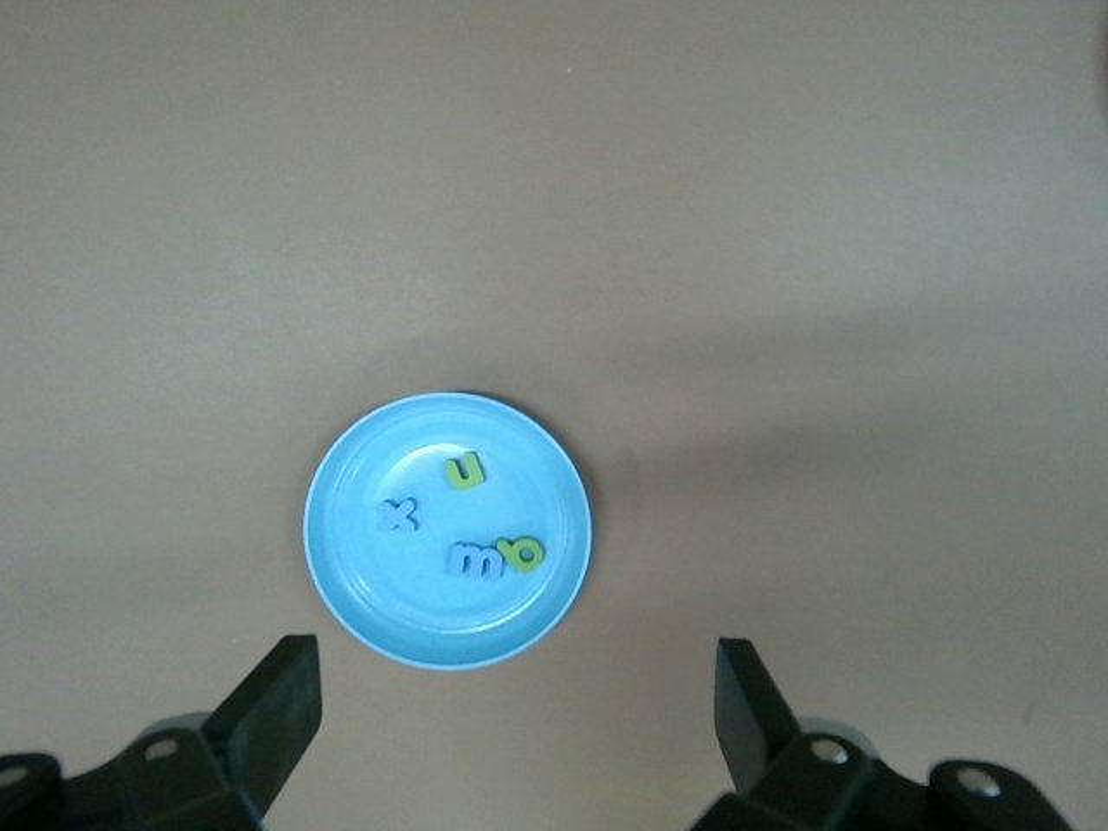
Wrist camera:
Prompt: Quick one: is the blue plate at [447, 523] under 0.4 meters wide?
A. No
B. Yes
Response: B

